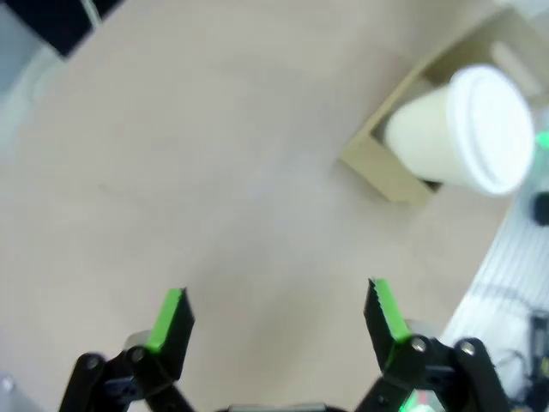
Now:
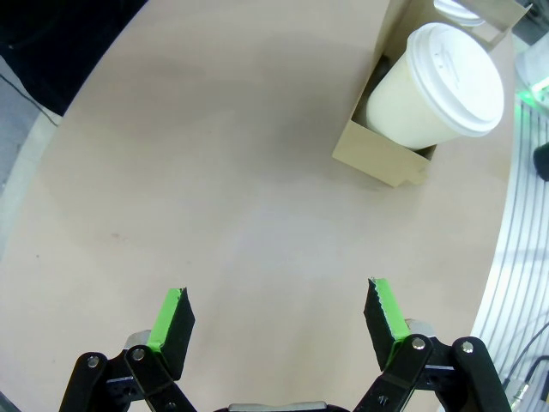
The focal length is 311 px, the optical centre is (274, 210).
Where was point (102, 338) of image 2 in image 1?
[75, 288]
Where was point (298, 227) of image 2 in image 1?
[289, 221]
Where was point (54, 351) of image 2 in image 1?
[26, 292]
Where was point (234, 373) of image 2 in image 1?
[198, 347]
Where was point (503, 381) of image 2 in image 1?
hidden
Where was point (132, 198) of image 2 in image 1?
[130, 155]
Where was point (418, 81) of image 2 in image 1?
[450, 127]
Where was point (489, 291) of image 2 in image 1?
[454, 316]
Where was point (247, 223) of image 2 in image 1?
[240, 205]
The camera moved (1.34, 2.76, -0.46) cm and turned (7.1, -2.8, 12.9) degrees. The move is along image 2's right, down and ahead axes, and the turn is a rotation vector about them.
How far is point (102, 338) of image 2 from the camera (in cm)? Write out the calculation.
Same point in image 1: (75, 288)
Lens distortion: too large to triangulate
Depth by eye ≈ 30.6 cm
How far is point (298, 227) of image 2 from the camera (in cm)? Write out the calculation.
Same point in image 1: (289, 221)
Lens distortion: small
Without the rotation = (289, 221) rotated by (-7.1, 2.8, -12.9) degrees = (311, 254)
Disparity in y = 254 - 227 = 27 px
Pixels from centre = 254 - 210 = 44 px
Depth = (focal length × move down - pixels from centre × move ahead) / disparity = (311 × 2.76 - 44 × (-0.46)) / 27 = (858.36 - (-20.24)) / 27 = 878.6 / 27 = 32.5 cm
